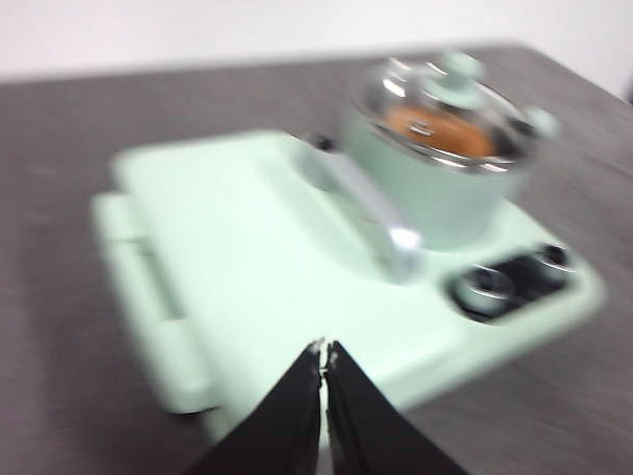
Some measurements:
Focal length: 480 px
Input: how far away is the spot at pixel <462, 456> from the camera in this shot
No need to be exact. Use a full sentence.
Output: Judging by eye, the spot at pixel <462, 456> is 13 in from the camera.
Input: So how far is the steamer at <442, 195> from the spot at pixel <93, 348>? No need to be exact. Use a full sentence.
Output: The steamer at <442, 195> and the spot at pixel <93, 348> sit about 11 in from each other.
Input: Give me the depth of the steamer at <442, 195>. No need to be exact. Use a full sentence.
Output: From the viewpoint of this photo, the steamer at <442, 195> is 14 in away.
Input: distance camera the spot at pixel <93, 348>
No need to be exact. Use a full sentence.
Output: The range from the camera to the spot at pixel <93, 348> is 14 in.
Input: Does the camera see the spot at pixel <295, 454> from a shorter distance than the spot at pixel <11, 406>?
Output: Yes.
